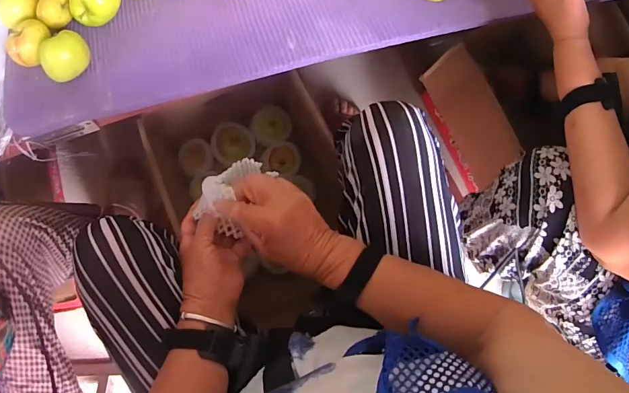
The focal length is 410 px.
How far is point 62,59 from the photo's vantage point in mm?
406

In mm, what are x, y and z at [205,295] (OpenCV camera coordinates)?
(-108, 103, 404)

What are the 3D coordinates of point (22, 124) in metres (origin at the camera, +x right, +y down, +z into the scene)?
(-0.360, -0.083, 0.414)

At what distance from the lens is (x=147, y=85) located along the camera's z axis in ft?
1.478

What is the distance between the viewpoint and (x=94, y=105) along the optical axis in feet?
1.414

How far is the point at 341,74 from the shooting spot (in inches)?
36.51

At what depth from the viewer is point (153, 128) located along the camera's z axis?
663mm

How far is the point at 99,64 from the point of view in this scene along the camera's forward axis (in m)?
0.454

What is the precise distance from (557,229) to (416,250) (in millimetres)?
183

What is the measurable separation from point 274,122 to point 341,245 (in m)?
0.485

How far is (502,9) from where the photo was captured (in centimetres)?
52.1

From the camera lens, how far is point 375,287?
400 mm

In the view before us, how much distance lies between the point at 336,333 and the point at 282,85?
0.519 metres

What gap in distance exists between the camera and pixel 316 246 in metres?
0.412

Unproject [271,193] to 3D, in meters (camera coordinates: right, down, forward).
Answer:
(-0.042, -0.003, 0.407)
